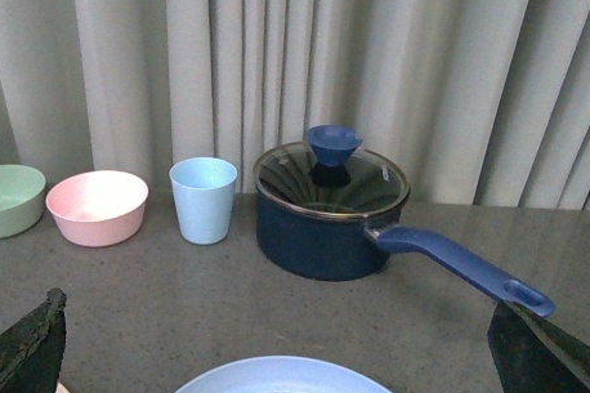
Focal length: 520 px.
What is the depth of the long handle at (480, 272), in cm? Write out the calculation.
True size ≈ 16.6 cm
Opposite edges: (380, 228), (554, 306)
Apparent size = sqrt((554 - 380)^2 + (306 - 228)^2) = 191 px
Depth = focal length * true size / apparent size = 520 * 16.6 / 191 = 45.2 cm
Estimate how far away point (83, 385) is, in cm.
42.2
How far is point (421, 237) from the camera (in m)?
0.456
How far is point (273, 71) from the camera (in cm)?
60.4
